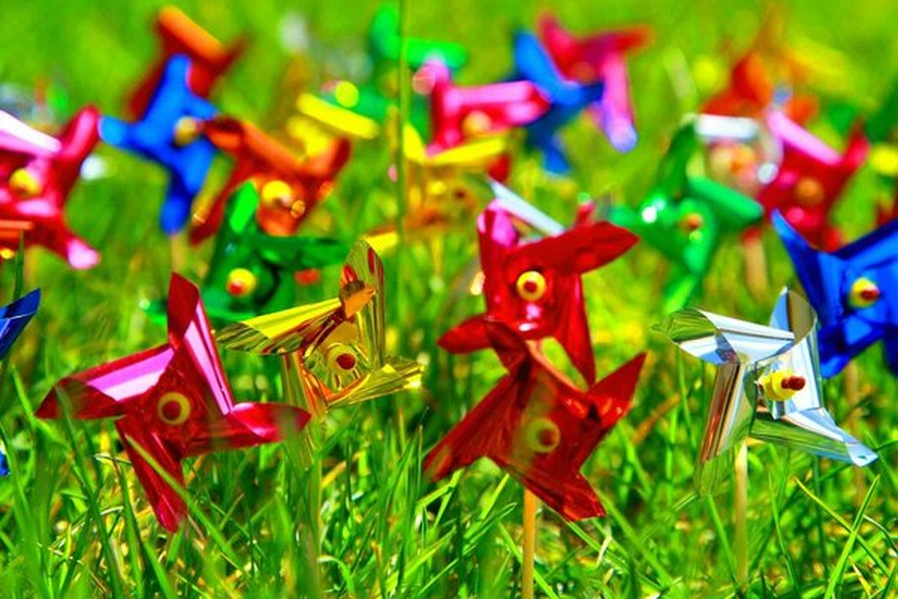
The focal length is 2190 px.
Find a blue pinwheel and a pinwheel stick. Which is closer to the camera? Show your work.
Blue pinwheel: pixel (171, 140), depth ≈ 98.5 cm
Pinwheel stick: pixel (853, 423), depth ≈ 87.8 cm
Compare the depths: 87.8 < 98.5
Closer to the camera: pinwheel stick
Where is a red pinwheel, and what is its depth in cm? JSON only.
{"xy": [172, 403], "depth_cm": 74.8}
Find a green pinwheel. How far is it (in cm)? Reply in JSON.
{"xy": [256, 264], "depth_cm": 84.3}
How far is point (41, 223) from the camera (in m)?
0.889
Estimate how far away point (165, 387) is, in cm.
75.0
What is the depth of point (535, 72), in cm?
108.2
